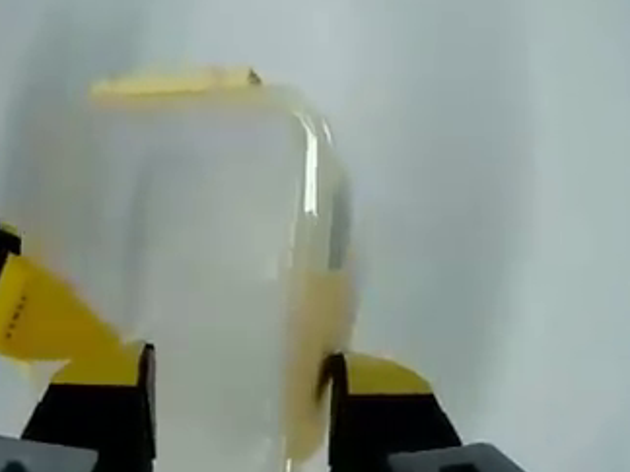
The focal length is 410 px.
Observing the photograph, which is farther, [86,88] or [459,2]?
[86,88]

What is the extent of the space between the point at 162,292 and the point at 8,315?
105 millimetres

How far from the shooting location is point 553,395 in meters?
0.176

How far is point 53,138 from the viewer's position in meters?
0.210

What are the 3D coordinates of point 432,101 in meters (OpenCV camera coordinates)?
(0.058, -0.061, 0.185)

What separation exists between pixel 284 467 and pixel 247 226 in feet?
0.420

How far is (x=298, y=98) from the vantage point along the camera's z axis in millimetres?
191

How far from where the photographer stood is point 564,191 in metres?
0.177

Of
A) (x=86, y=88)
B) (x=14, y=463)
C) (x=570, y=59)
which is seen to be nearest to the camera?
(x=14, y=463)

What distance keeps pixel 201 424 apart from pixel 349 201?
137mm

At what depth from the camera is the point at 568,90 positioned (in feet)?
0.576

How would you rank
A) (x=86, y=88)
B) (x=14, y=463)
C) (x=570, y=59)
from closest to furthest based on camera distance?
1. (x=14, y=463)
2. (x=570, y=59)
3. (x=86, y=88)

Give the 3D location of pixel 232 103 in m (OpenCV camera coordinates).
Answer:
(-0.041, -0.066, 0.196)

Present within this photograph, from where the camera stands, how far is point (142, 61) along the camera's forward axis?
0.203 meters

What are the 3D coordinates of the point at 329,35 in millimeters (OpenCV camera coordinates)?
(10, -100, 190)

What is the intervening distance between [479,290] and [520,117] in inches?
3.32

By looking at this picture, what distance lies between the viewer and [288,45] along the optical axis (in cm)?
19.3

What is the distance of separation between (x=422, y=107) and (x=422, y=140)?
16 millimetres

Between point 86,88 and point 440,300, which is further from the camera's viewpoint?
point 86,88

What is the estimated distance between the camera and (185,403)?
0.198 metres

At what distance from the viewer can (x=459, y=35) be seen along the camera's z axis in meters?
0.183

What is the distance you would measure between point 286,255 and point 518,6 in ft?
0.591

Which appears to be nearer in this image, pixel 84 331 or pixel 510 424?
pixel 84 331
